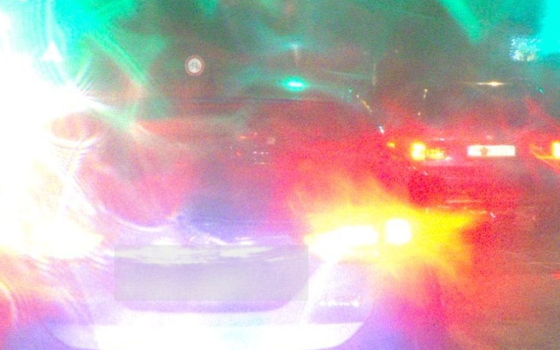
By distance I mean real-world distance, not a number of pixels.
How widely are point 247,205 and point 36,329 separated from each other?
0.81 m

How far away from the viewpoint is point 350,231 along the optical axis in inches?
314

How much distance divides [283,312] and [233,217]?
35 cm

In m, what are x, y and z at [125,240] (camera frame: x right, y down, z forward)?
(-0.51, 0.21, 7.94)

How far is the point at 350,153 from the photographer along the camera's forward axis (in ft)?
26.2

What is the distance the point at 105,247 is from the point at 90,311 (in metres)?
0.21

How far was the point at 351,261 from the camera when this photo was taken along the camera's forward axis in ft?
26.2

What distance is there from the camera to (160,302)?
312 inches

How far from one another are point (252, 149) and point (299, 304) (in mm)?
538

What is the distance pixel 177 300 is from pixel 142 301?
0.12 m

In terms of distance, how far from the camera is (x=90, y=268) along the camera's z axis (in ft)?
26.1

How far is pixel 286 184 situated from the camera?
314 inches

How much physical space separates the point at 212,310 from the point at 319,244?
0.41 metres

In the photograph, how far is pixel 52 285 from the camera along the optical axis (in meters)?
8.00

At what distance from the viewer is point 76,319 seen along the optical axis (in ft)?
26.1

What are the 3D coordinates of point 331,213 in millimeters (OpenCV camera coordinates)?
(172, 128, 7989)

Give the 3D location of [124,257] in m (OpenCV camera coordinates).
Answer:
(-0.51, 0.27, 7.95)

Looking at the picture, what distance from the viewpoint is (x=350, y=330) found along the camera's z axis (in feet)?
26.1
